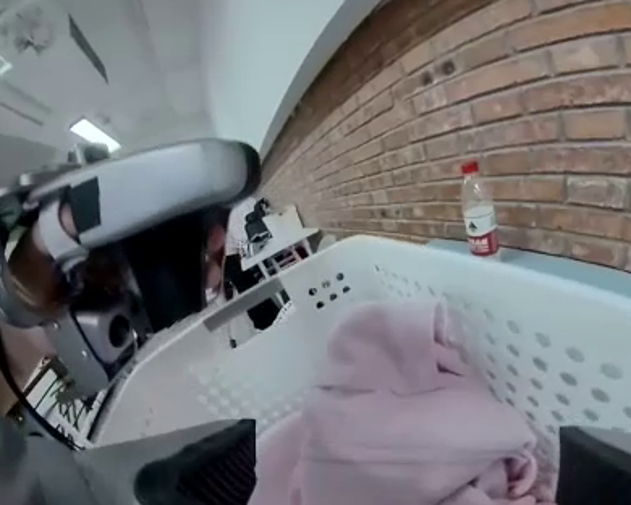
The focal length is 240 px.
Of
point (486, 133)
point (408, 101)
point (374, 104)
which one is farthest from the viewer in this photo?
point (374, 104)

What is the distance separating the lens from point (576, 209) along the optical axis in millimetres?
292

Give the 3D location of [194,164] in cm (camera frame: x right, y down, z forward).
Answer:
(-4.7, -3.4, 9.6)

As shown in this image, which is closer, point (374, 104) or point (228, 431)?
point (228, 431)

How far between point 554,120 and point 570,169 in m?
0.093

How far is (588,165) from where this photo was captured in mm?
251

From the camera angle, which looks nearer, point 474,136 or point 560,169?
point 560,169

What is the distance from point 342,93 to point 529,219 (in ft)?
2.543

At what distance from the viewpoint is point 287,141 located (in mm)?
1639

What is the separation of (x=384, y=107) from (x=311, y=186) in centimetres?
92.1

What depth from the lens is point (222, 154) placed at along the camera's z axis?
0.099m

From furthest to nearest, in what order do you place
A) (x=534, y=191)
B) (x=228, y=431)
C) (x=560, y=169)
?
(x=534, y=191) → (x=560, y=169) → (x=228, y=431)

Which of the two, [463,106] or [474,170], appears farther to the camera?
[463,106]

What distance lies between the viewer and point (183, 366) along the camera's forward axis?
0.710 feet

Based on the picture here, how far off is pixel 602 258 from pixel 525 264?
0.532 ft

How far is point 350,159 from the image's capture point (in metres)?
1.022

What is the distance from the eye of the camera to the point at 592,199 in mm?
258

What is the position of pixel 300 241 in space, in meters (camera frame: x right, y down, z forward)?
(-0.112, -0.077, 1.862)

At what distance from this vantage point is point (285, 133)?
5.244ft

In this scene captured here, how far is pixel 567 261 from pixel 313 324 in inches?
20.28

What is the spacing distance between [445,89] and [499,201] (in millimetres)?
291

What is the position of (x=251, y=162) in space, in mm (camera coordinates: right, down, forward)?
(-27, -37, 106)

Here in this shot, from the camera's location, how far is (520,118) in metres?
0.347
